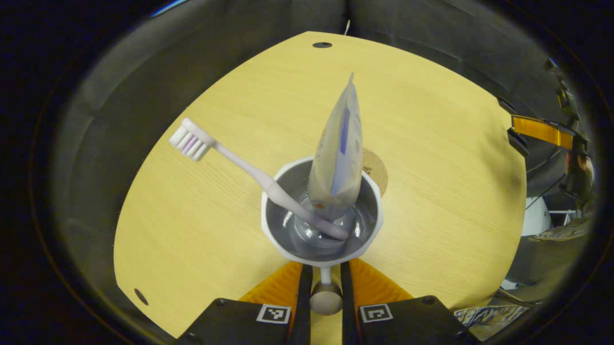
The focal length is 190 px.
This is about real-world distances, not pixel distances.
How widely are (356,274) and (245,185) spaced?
0.768 ft

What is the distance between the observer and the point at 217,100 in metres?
0.363

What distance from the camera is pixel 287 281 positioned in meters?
0.097

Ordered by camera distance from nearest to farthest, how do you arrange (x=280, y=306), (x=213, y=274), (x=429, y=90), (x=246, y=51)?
(x=280, y=306) → (x=213, y=274) → (x=429, y=90) → (x=246, y=51)

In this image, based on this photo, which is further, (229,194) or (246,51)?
(246,51)

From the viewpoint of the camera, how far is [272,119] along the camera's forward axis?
12.66 inches

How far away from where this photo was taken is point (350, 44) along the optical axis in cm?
40.7

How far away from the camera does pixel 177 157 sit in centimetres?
31.9

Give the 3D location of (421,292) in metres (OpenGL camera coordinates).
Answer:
(0.172, -0.210, -0.178)

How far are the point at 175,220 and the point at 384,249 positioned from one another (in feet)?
1.200

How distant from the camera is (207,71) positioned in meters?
0.413

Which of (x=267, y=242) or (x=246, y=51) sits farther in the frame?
(x=246, y=51)

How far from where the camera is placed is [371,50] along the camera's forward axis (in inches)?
15.30

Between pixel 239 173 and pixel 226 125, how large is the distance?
12.5cm

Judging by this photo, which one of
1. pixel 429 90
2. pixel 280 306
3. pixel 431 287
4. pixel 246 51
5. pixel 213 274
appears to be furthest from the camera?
pixel 246 51

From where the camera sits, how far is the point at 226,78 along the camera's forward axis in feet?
1.287

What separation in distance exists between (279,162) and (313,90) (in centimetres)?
18.6

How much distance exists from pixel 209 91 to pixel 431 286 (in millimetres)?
658

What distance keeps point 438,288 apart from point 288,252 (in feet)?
0.909

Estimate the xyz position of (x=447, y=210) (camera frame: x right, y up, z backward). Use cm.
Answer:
(22.3, -6.7, -22.1)

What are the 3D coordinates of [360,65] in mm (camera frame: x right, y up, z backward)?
(124, 302, -359)

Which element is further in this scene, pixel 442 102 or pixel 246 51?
pixel 246 51

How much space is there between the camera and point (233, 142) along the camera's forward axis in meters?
0.316
